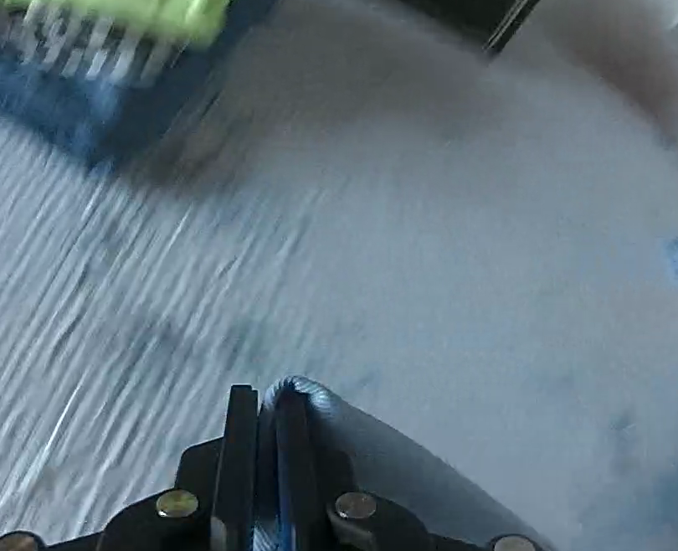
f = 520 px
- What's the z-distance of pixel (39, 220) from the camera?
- 279 mm
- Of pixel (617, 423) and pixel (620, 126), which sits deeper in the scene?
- Pixel (620, 126)
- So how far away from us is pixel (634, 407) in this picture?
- 391 mm
